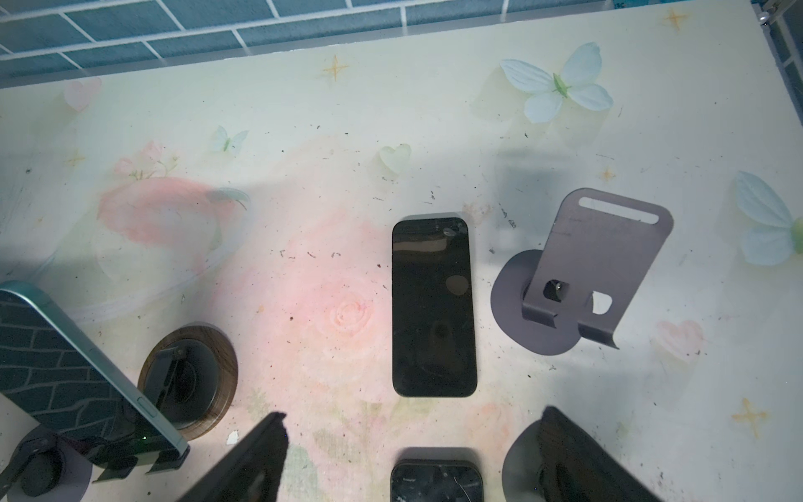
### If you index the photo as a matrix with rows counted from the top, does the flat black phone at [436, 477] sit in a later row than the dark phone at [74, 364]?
Yes.

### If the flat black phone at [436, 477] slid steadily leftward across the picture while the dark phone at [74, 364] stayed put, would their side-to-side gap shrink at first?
Yes.

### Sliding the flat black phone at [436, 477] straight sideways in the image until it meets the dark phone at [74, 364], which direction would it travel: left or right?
Left.

